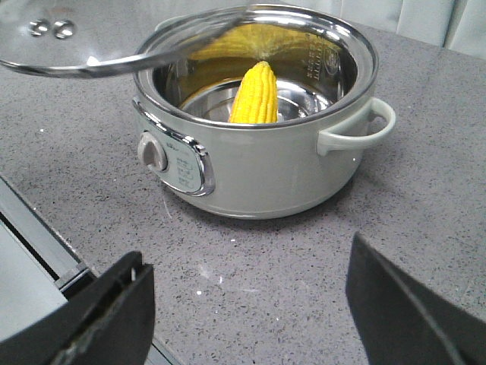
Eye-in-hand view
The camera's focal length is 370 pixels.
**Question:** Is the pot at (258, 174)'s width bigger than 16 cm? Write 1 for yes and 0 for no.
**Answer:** 1

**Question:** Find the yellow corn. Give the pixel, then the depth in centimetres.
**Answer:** (254, 94), 40.3 cm

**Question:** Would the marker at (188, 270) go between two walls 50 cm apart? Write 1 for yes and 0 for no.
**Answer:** This photo doesn't show any marker.

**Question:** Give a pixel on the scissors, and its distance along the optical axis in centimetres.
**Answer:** This photo doesn't show any scissors.

